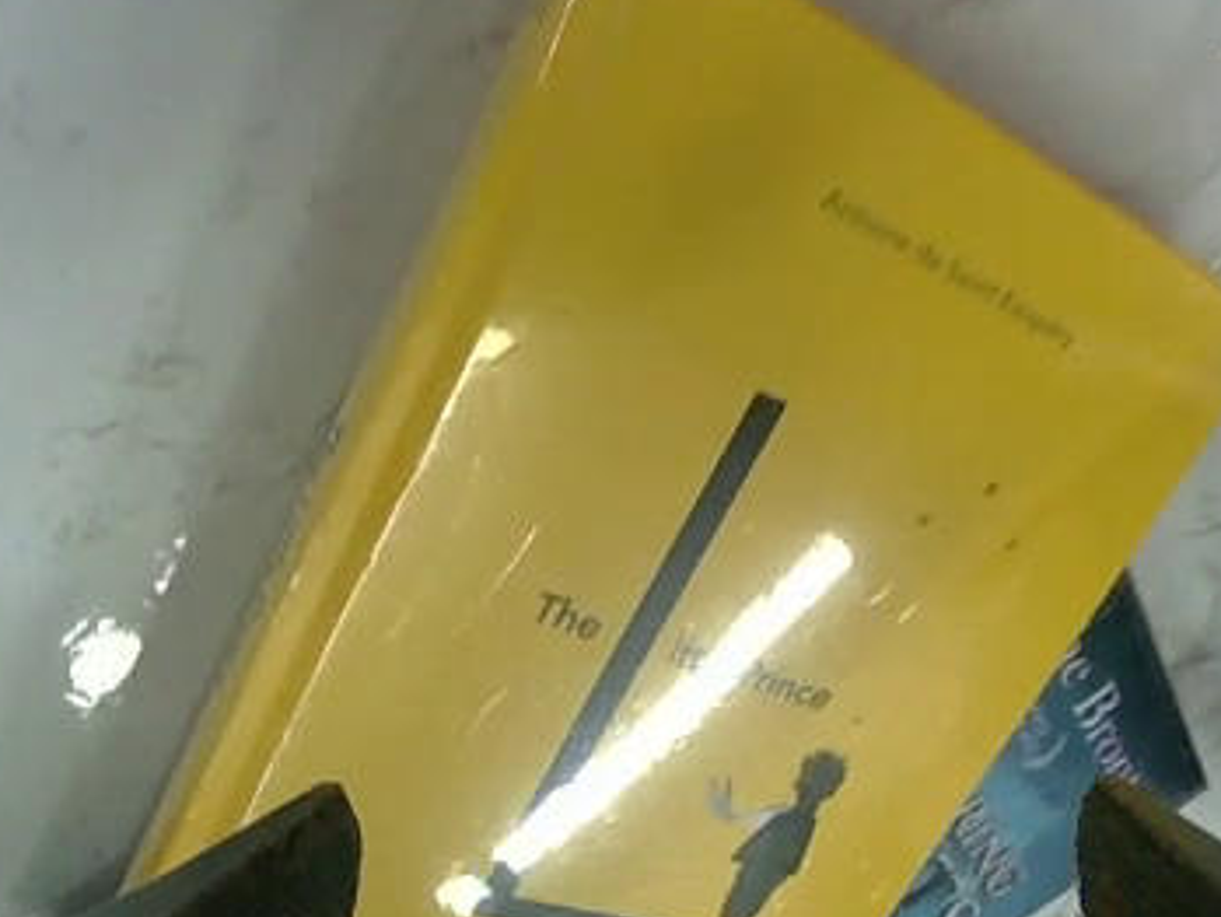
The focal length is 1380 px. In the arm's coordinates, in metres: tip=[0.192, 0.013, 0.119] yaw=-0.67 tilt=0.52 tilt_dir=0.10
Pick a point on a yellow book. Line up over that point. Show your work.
Yellow book: at (778, 411)
Going straight down, the gripper lands at: (515, 508)
Error right in the picture ≈ 0.045 m
Error up in the picture ≈ 0.010 m
Picture right, in the arm's axes = (cos(yaw), sin(yaw)) = (cos(-0.67), sin(-0.67)) = (0.784, -0.621)
Picture up, in the arm's axes = (-sin(yaw), cos(yaw)) = (0.621, 0.784)
Move = error right × picture right + error up × picture up = 0.045 × (0.784, -0.621) + 0.010 × (0.621, 0.784) = (0.041, -0.020) m
Target = tip + move = (0.192, 0.013) + (0.041, -0.020) = (0.233, -0.007) m
Length of the move = √(0.041² + (-0.020)²) = 0.046 m
Lined up already (within 0.02 m)? 0.046 ≥ 0.02, so no
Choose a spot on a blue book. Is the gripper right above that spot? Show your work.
Blue book: at (1103, 719)
Going straight down, the gripper lands at: (515, 508)
Error right in the picture ≈ 0.135 m
Error up in the picture ≈ -0.083 m
Picture right, in the arm's axes = (cos(yaw), sin(yaw)) = (cos(-0.67), sin(-0.67)) = (0.784, -0.621)
Picture up, in the arm's axes = (-sin(yaw), cos(yaw)) = (0.621, 0.784)
Move = error right × picture right + error up × picture up = 0.135 × (0.784, -0.621) + (-0.083) × (0.621, 0.784) = (0.054, -0.149) m
Target = tip + move = (0.192, 0.013) + (0.054, -0.149) = (0.246, -0.136) m
Length of the move = √(0.054² + (-0.149)²) = 0.158 m
Lined up (within 0.02 m)? 0.158 ≥ 0.02, so no
